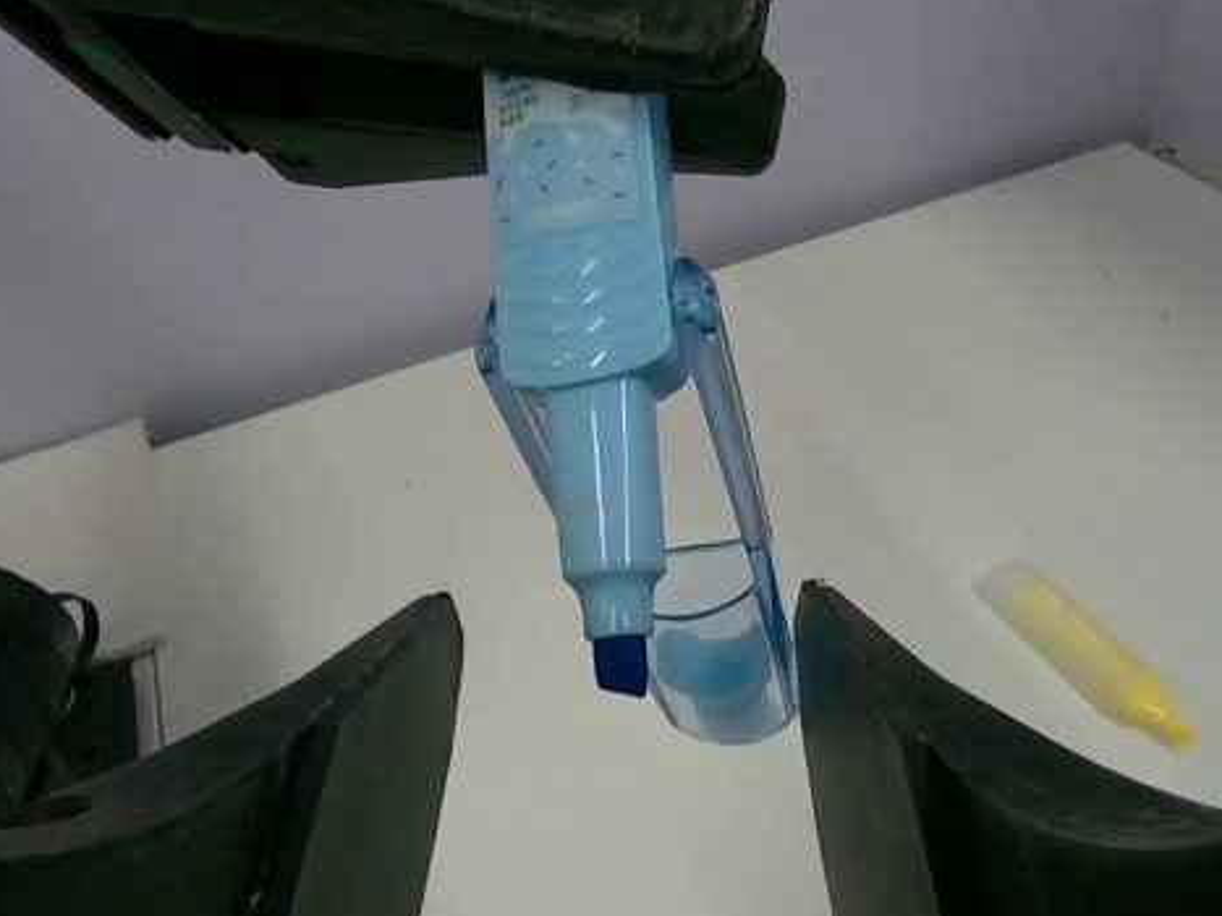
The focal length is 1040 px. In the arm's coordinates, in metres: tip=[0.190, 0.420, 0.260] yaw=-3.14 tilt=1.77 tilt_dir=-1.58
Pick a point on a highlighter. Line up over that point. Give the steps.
Highlighter: pixel (592, 291)
Spot straight below the gripper: (625, 614)
Gap right in the image ≈ 0.003 m
Gap up in the image ≈ -0.010 m, ignoring height (the point only appears above the landing spot because of the viewpoint)
Image right, in the arm's axes = (cos(yaw), sin(yaw)) = (cos(-3.14), sin(-3.14)) = (-1.000, -0.002)
Image up, in the arm's axes = (-sin(yaw), cos(yaw)) = (0.002, -1.000)
Move = gap right * image right + gap up * image up = 0.003 * (-1.000, -0.002) + (-0.010) * (0.002, -1.000) = (-0.003, 0.010) m
Goal = tip + move = (0.190, 0.420) + (-0.003, 0.010) = (0.187, 0.430) m
Distance to move = sqrt((-0.003)^2 + 0.010^2) = 0.010 m
Lined up already (within 0.02 m)? 0.010 < 0.02, so yes
